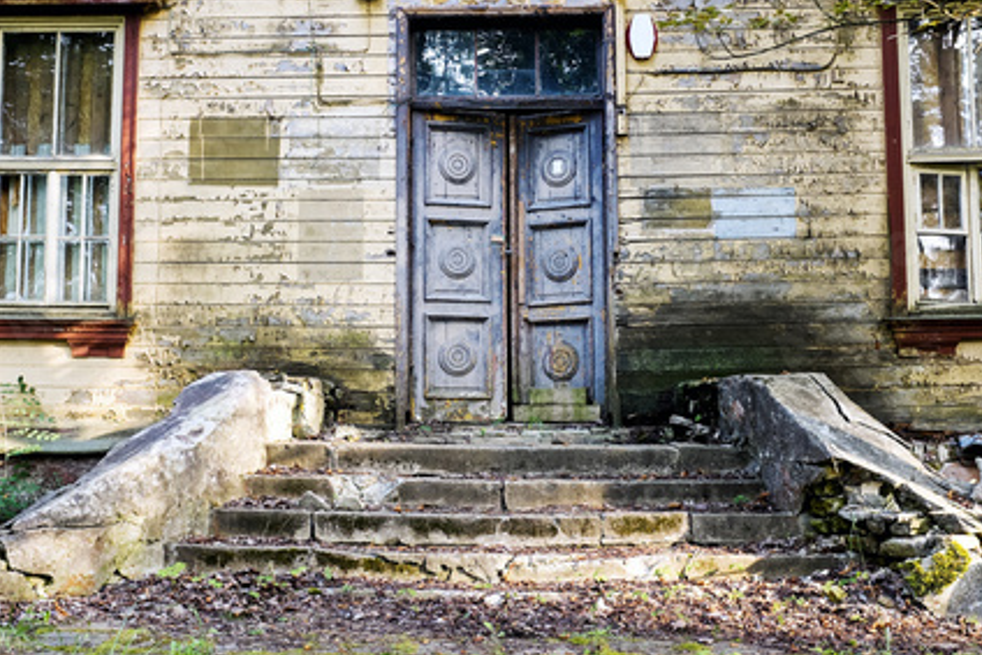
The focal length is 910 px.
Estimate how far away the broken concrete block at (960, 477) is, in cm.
590.2
